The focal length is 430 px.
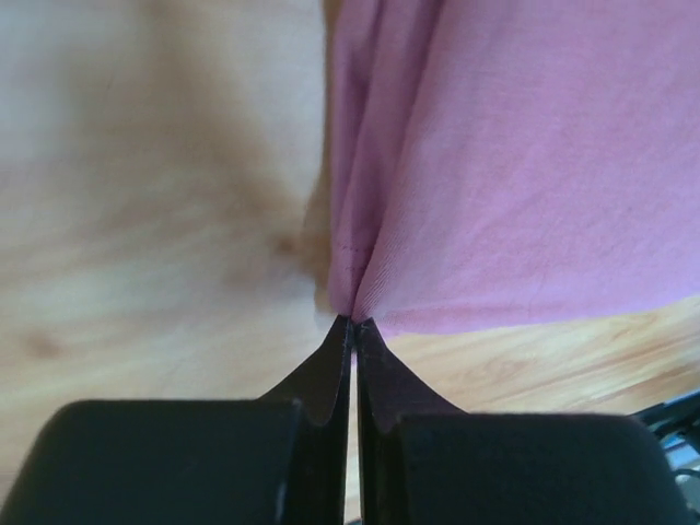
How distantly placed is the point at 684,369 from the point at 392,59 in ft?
1.370

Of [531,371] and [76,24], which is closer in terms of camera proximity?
[76,24]

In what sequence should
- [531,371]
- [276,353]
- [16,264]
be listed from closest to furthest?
[16,264], [276,353], [531,371]

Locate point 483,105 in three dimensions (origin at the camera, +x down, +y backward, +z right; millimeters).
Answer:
(-47, -123, 37)

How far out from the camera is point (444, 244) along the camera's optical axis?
15.3 centimetres

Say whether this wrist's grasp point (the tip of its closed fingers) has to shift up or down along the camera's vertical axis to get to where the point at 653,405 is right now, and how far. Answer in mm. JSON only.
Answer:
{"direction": "down", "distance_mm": 119}

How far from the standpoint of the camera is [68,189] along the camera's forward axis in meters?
0.101

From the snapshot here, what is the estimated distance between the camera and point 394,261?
14.8 cm

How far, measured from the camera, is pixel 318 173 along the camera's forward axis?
0.122 meters

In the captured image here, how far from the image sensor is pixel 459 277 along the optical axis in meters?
0.167

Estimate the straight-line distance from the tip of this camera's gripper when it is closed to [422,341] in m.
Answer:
0.059

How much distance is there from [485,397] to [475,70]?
0.677 feet

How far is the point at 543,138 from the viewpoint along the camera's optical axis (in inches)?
5.48

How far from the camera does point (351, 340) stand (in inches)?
4.59

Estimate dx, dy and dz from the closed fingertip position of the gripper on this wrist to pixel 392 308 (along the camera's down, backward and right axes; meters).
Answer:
(-0.004, -0.014, 0.014)

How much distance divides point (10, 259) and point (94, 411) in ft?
0.333

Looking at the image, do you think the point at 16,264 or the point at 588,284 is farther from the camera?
the point at 588,284

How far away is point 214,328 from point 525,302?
135mm

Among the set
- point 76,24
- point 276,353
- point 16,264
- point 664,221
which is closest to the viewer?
point 76,24

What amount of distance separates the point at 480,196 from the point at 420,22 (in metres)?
0.061

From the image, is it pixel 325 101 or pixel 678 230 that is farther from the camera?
pixel 678 230

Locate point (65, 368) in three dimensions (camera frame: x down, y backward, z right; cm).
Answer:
(3.3, -13.5, -9.4)

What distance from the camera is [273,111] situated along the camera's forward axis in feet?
0.349

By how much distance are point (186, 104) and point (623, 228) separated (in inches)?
7.02

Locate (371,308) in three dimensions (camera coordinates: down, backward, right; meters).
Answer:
(0.016, -0.155, 0.005)

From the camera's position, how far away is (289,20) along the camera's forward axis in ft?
0.311

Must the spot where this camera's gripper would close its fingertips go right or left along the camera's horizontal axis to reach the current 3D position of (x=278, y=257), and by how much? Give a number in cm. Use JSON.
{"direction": "left", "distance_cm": 2.4}
